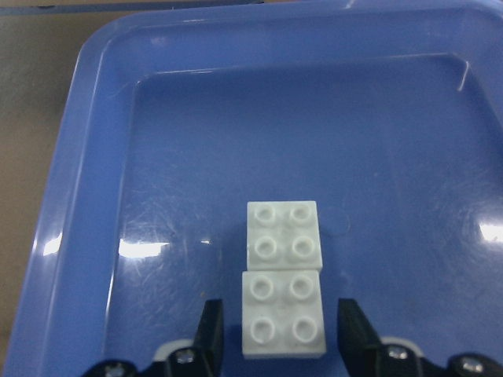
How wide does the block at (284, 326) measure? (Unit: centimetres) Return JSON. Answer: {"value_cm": 3.2}
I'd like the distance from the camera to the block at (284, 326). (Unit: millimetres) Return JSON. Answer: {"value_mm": 142}
